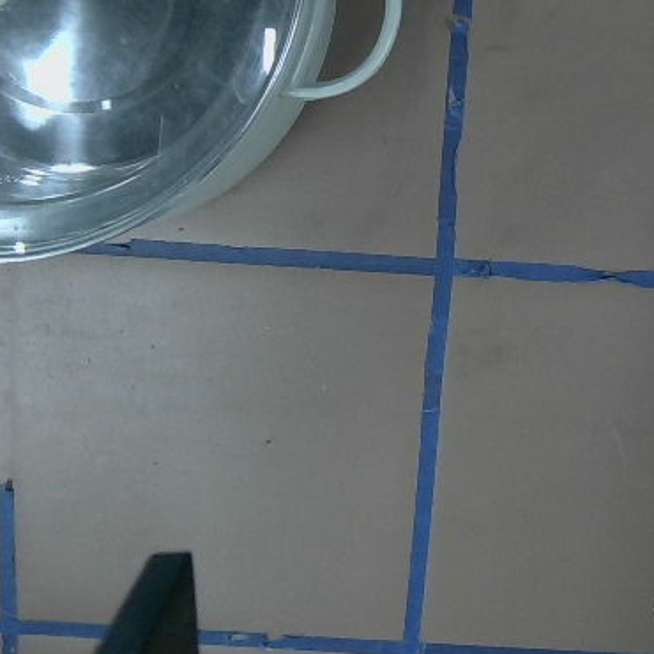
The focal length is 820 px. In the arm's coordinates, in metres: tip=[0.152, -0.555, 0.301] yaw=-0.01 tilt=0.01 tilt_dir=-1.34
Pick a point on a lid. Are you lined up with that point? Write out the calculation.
Lid: at (94, 57)
Going straight down, the gripper lands at: (399, 305)
Error right in the image ≈ -0.125 m
Error up in the image ≈ 0.124 m
Image right, in the arm's axes = (cos(yaw), sin(yaw)) = (cos(-0.01), sin(-0.01)) = (1.000, -0.010)
Image up, in the arm's axes = (-sin(yaw), cos(yaw)) = (0.010, 1.000)
Move = error right × image right + error up × image up = -0.125 × (1.000, -0.010) + 0.124 × (0.010, 1.000) = (-0.124, 0.125) m
New position = tip + move = (0.152, -0.555) + (-0.124, 0.125) = (0.028, -0.430) m
Length of the move = √((-0.124)² + 0.125²) = 0.176 m
Lined up (within 0.02 m)? 0.176 ≥ 0.02, so no
